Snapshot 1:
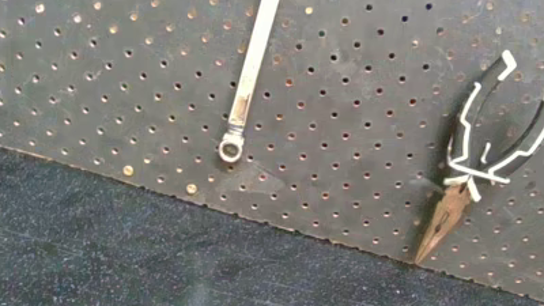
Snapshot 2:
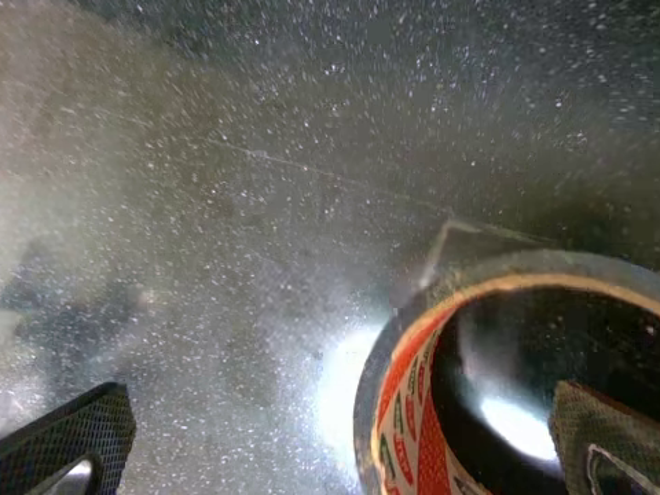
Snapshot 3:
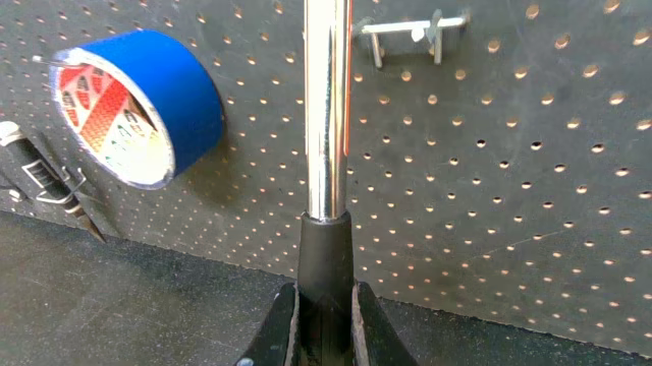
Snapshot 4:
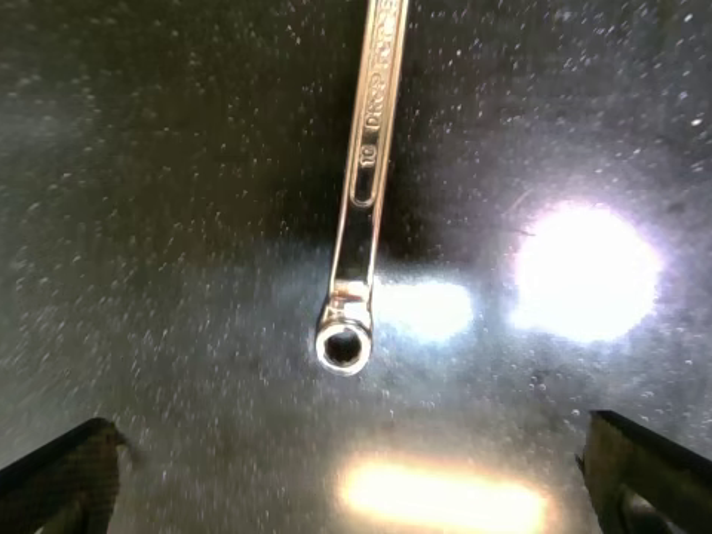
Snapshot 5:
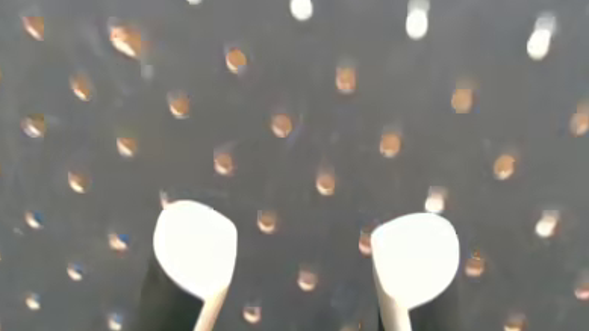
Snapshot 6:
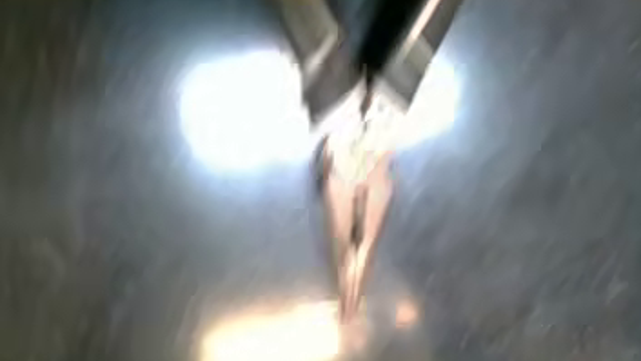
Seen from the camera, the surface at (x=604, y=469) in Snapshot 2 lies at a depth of 7.8 cm.
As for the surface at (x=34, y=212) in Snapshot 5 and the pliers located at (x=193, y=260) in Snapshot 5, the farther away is the surface at (x=34, y=212) in Snapshot 5.
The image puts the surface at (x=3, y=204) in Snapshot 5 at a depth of 13.5 cm.
